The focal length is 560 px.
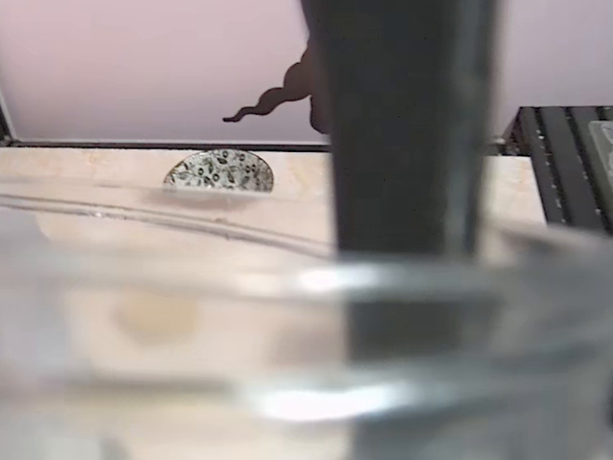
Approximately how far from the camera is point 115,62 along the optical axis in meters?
0.770

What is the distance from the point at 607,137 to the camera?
0.752m

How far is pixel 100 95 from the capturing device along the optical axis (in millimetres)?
802

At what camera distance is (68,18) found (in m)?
0.732

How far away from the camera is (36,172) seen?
70.2 centimetres
